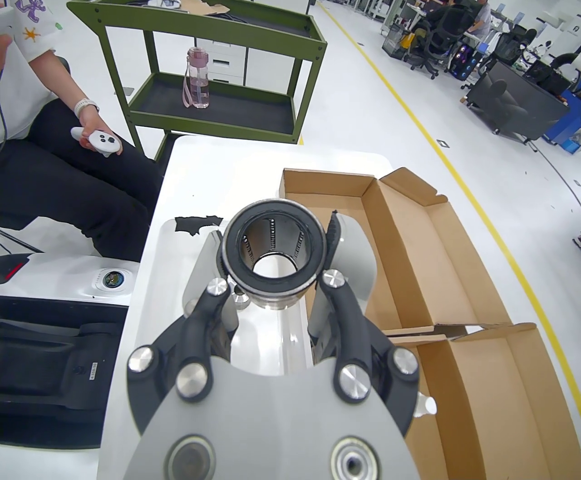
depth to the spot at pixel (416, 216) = 49.3 centimeters.
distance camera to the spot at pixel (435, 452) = 27.9 centimeters.
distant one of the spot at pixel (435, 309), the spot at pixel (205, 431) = The spot at pixel (435, 309).
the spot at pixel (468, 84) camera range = 336.4 centimeters.
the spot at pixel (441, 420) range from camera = 29.4 centimeters.
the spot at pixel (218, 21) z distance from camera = 53.9 centimeters.
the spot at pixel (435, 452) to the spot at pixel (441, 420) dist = 4.6 centimeters.
